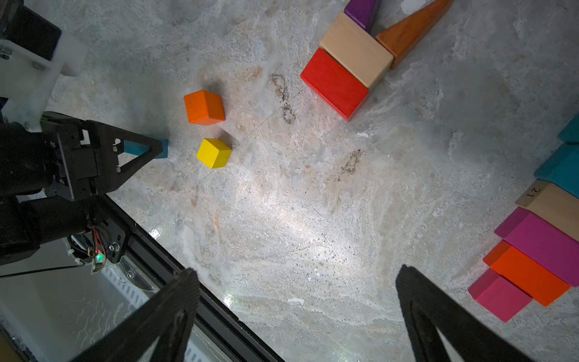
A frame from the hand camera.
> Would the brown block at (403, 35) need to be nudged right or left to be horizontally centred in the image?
left
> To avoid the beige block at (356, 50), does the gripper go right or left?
left
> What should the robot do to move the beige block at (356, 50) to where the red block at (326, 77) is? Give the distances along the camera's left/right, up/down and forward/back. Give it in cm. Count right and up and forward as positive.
(-2.5, -1.8, 0.8)
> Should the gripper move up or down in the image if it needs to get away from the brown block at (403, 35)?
down
